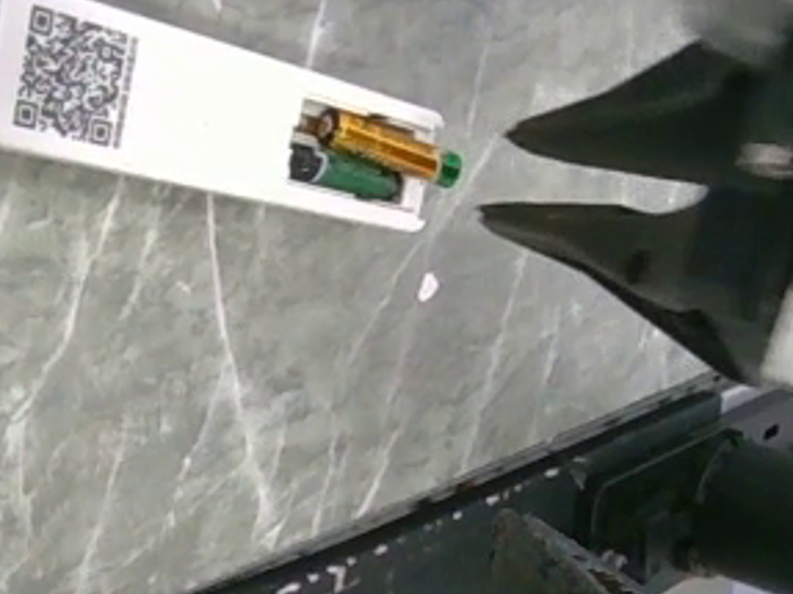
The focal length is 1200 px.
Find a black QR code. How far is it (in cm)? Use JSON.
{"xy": [81, 53], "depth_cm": 25.8}
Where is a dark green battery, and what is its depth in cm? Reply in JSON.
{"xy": [341, 172], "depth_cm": 32.4}
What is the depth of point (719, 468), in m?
0.52
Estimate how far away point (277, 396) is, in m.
0.35
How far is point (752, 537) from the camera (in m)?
0.50
